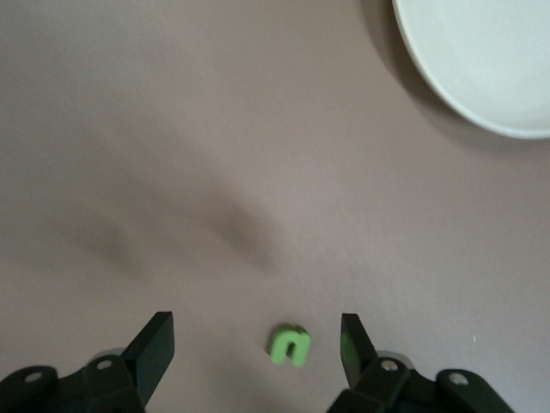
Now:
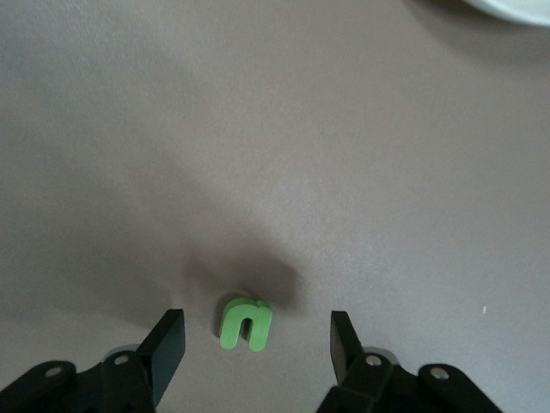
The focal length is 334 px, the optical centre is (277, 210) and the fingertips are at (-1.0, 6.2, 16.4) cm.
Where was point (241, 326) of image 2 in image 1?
[287, 348]
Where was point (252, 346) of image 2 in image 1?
[295, 362]
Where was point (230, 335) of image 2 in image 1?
[279, 354]
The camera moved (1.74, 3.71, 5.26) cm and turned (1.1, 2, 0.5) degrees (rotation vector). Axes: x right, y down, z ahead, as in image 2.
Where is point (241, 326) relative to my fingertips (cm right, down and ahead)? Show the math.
In image 1: (287, 348)
Lens distortion: small
With the camera's turn undone = (287, 348) rotated by (-1.1, -2, -0.5) degrees = (277, 355)
Parallax in x = 277 - 241 = 36 px
Pixels from centre = 277 - 277 = 0 px
Depth = (focal length · move right - pixels from centre · move ahead) / parallax = (334 · 1.74 - 0 · 5.26) / 36 = (581.16 - 0) / 36 = 581.16 / 36 = 16.1 cm
Right of the camera = (x - centre x) · depth / focal length = (241 - 277) · 16.1 / 334 = -1.7 cm
Down from the camera = (y - centre y) · depth / focal length = (326 - 210) · 16.1 / 334 = 5.6 cm
Offset = (right, down, depth) - fingertips = (-1.7, 5.6, 16.1) - (-1.0, 6.2, 16.4) = (-0.7, -0.6, -0.3) cm
Would closing now pinch that exact spot? yes
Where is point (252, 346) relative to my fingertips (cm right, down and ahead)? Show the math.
In image 1: (295, 362)
Lens distortion: small
With the camera's turn undone = (295, 362) rotated by (-1.1, -2, -0.5) degrees = (285, 369)
Parallax in x = 285 - 252 = 33 px
Pixels from centre = 285 - 277 = 8 px
Depth = (focal length · move right - pixels from centre · move ahead) / parallax = (334 · 1.74 - 8 · 5.26) / 33 = (581.16 - 42.08) / 33 = 539.08 / 33 = 16.3 cm
Right of the camera = (x - centre x) · depth / focal length = (252 - 277) · 16.3 / 334 = -1.2 cm
Down from the camera = (y - centre y) · depth / focal length = (346 - 210) · 16.3 / 334 = 6.6 cm
Offset = (right, down, depth) - fingertips = (-1.2, 6.6, 16.3) - (-1.0, 6.2, 16.4) = (-0.2, 0.4, -0.1) cm
Would closing now pinch that exact spot? yes
